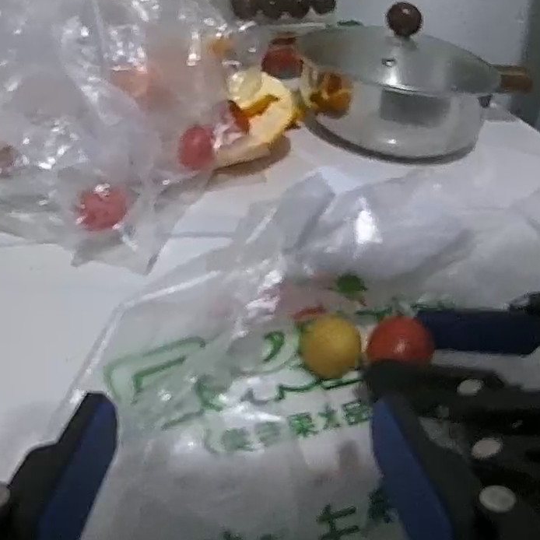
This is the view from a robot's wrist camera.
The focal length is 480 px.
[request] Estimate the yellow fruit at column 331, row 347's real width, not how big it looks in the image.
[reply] approx. 1 in
